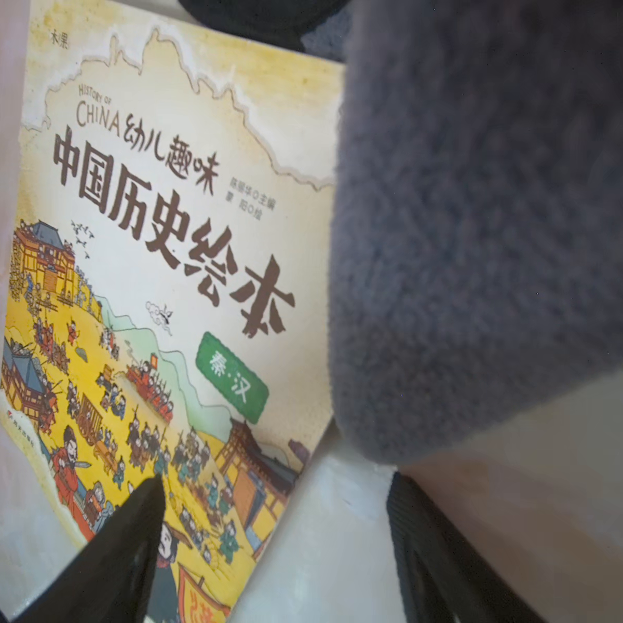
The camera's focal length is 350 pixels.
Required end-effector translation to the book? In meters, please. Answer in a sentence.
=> To bring the fingertips to the book, the gripper must move 0.041 meters left, 0.011 meters up and 0.050 meters forward.
